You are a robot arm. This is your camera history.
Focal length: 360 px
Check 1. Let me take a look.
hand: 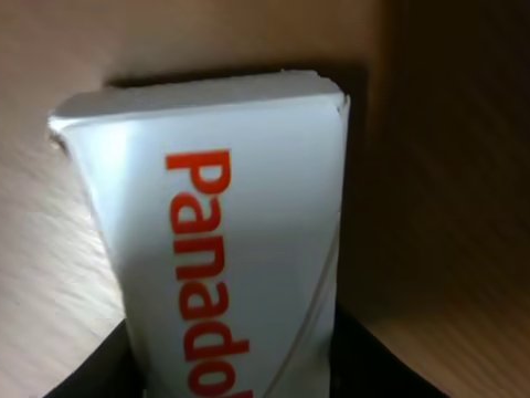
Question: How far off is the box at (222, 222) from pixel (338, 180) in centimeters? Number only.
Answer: 2.4

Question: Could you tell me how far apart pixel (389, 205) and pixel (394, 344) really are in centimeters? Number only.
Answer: 4.3

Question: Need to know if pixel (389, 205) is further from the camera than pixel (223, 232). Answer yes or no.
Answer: yes

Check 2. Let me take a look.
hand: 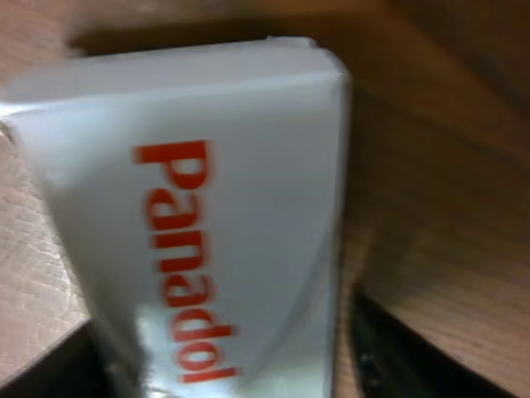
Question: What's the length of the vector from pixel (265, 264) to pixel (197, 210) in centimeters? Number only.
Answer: 1.8

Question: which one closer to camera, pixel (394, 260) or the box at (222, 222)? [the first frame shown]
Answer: box at (222, 222)

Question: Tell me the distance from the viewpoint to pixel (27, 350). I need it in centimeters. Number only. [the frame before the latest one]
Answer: 10.1

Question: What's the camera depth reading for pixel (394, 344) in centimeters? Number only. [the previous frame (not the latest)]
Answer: 10.4

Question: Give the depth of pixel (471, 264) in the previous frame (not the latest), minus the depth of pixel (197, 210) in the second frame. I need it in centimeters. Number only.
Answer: 3.5

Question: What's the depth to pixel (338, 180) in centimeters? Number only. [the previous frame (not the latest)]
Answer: 7.2

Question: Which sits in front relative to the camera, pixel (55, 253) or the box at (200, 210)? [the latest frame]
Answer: box at (200, 210)

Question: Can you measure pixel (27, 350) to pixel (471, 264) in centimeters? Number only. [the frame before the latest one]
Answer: 12.7

